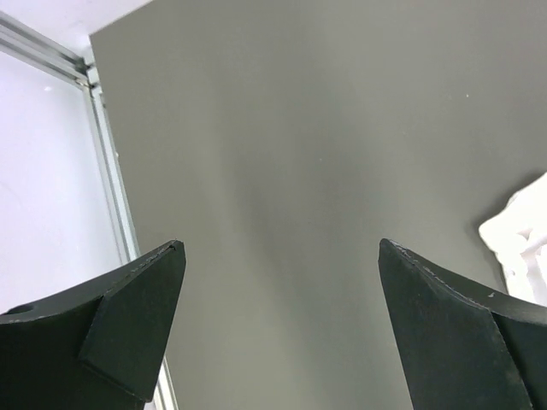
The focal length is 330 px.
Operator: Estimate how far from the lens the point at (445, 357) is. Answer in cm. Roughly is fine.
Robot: Its depth is about 9 centimeters.
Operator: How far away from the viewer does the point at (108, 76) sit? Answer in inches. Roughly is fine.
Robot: Looks like 17 inches.
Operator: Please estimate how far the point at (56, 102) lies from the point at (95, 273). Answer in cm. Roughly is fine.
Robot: About 23 centimeters, straight-line.
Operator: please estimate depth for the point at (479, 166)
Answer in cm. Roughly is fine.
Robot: Its depth is about 30 centimeters.
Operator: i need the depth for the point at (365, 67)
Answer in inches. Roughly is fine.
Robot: Close to 13 inches.
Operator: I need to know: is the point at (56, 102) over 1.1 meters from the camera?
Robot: no
